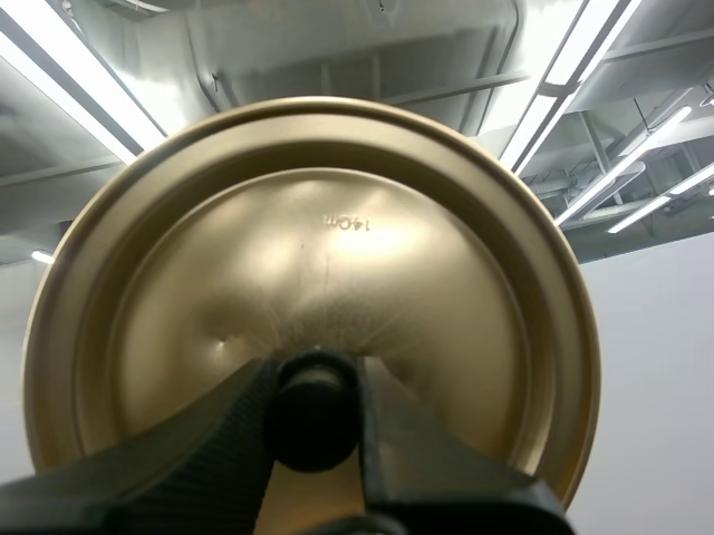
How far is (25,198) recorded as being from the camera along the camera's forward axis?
7.919 ft

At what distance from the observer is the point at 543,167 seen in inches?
147.70

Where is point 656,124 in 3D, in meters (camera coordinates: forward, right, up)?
(3.106, 2.109, 1.031)

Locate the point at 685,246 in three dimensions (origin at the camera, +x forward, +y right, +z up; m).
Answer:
(0.375, 0.280, 0.017)

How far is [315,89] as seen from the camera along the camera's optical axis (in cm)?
202.2

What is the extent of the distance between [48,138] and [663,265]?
251.8cm

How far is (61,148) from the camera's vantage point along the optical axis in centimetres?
213.0

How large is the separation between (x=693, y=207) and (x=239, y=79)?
464.3cm

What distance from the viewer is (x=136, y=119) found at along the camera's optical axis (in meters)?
1.777

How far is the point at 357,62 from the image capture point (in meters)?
1.927

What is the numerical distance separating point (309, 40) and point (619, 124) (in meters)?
2.729

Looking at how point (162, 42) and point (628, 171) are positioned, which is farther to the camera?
point (628, 171)

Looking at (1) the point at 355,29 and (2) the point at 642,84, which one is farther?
(2) the point at 642,84

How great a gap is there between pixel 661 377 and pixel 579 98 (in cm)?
235.5

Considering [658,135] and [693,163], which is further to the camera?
[693,163]

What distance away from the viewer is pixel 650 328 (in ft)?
1.161

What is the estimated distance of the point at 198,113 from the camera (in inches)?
80.47
